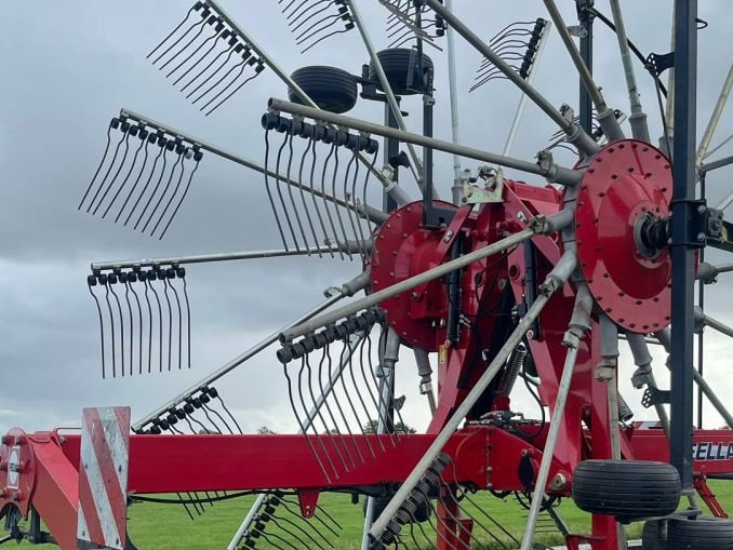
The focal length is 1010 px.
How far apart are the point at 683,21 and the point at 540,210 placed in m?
1.15

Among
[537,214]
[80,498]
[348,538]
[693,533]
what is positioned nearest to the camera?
[80,498]

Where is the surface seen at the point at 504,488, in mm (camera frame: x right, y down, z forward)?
(664, 1033, 4785)

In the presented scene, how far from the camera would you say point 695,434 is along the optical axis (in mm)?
5528

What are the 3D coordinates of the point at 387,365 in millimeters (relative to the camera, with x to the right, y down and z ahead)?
(121, 509, 5645)

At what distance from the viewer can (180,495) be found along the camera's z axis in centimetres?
406

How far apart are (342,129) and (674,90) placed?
5.04 ft

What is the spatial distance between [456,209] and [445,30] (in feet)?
4.30

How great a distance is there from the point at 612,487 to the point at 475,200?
1.55 metres

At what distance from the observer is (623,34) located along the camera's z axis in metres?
5.27

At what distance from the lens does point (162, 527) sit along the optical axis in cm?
1498

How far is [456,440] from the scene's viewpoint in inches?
193

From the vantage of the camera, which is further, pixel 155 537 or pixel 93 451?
pixel 155 537

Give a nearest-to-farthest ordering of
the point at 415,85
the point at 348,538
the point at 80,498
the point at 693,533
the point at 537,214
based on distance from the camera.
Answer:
the point at 80,498
the point at 693,533
the point at 537,214
the point at 415,85
the point at 348,538

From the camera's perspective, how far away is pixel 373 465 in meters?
4.25

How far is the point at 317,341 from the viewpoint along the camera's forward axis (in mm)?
4226

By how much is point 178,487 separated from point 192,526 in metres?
12.0

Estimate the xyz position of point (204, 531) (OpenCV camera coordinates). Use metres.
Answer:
(-2.26, 3.60, 14.23)

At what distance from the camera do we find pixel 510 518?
42.0 feet

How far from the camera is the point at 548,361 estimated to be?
201 inches

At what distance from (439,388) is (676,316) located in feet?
5.69

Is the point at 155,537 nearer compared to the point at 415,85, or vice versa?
the point at 415,85

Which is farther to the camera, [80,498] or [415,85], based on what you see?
[415,85]
